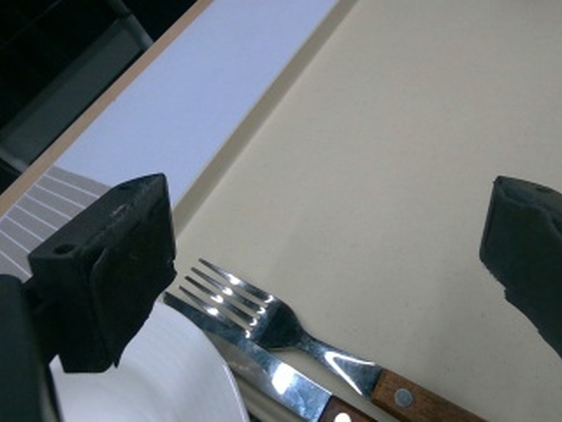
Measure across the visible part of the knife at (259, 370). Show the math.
Physical span ≈ 1.5 cm
Endpoints: (251, 383), (270, 354)
Apparent span = √((270 - 251)² + (383 - 354)²) = 35 px
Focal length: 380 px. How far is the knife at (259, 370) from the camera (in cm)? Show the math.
Depth = focal length · physical span / apparent span = 380 · 1.5 / 35 = 16.3 cm
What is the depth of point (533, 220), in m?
0.080
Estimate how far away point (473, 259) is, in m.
0.161
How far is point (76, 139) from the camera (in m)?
0.400
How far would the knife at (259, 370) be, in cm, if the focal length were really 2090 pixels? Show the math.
Depth = focal length · physical span / apparent span = 2090 · 1.5 / 35 = 89.6 cm
